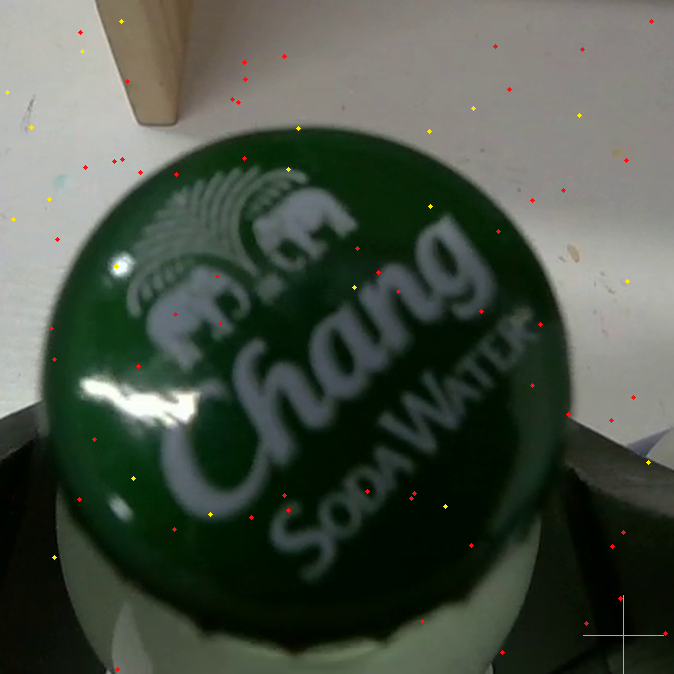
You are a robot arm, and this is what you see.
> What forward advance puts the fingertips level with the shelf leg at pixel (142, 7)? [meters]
0.104 meters.
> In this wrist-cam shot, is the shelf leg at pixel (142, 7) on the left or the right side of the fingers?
Left, I think.
